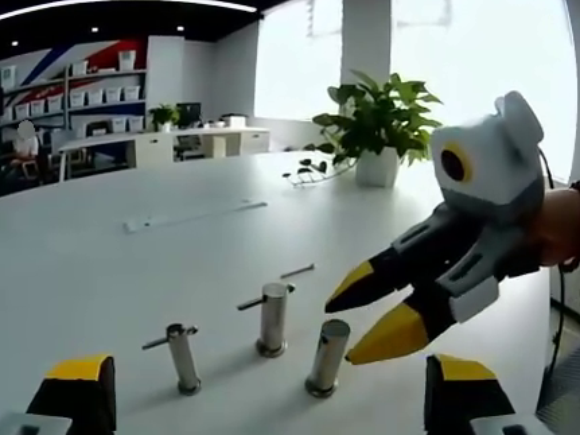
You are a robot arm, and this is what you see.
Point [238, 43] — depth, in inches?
Roughly 178.2 inches
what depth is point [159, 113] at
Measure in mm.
Roughly 3033 millimetres
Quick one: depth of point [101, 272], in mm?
Roughly 305 millimetres
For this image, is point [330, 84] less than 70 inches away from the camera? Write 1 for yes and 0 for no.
0
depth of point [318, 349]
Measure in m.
Roughly 0.177 metres
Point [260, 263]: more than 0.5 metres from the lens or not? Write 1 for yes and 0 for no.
0
